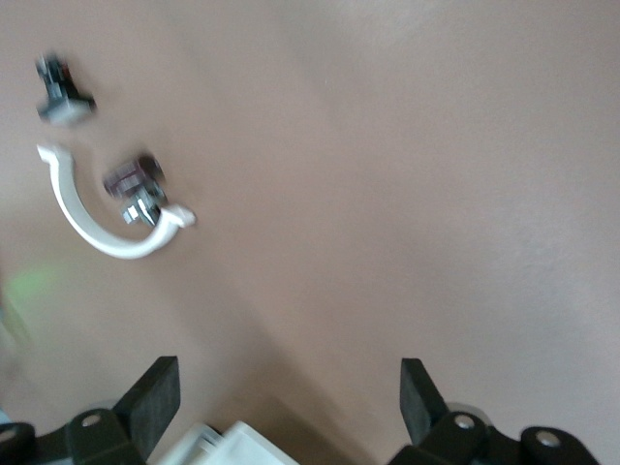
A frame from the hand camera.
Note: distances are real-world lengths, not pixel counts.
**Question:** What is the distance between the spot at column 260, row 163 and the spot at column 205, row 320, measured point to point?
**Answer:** 22.3 centimeters

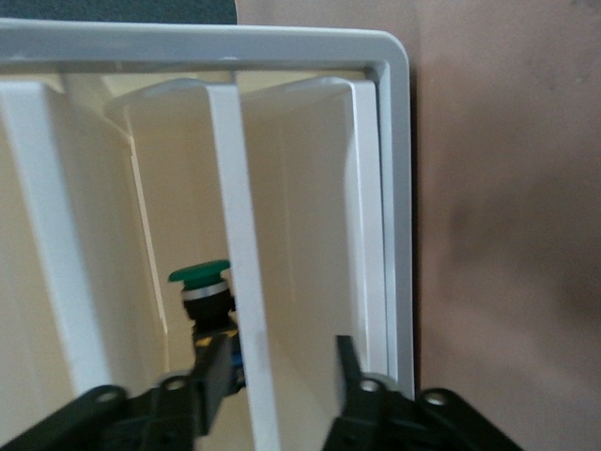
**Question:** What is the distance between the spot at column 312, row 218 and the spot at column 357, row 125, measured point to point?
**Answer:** 8.9 centimeters

